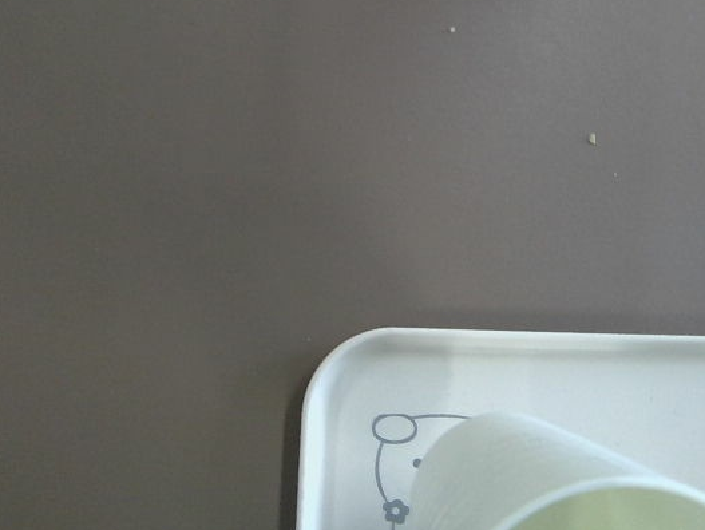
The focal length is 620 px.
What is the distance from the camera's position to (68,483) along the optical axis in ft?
0.799

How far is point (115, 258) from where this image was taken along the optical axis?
25.1 centimetres

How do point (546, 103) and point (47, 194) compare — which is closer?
point (47, 194)

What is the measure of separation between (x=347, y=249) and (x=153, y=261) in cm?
7.8

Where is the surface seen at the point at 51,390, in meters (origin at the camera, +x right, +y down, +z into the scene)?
(-0.116, 0.048, 0.245)

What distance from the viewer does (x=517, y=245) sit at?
0.886 ft

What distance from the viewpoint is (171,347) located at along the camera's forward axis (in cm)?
25.1

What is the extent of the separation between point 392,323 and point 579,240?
0.303ft

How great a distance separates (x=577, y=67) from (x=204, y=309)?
7.74 inches

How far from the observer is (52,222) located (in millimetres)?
249

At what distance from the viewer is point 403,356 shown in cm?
25.9

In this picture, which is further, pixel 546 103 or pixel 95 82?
pixel 546 103

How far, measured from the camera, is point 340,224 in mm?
262

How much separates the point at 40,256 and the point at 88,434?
0.072m

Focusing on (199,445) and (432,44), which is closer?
(199,445)

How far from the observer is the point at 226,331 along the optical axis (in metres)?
0.254

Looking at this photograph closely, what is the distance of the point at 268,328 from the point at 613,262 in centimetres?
15.5

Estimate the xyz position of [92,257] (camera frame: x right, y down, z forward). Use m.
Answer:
(-0.102, -0.003, 0.250)

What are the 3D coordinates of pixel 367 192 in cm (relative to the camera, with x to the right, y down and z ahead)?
(0.6, -3.1, 26.4)

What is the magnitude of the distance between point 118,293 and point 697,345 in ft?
0.816

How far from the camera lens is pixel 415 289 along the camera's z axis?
0.264m
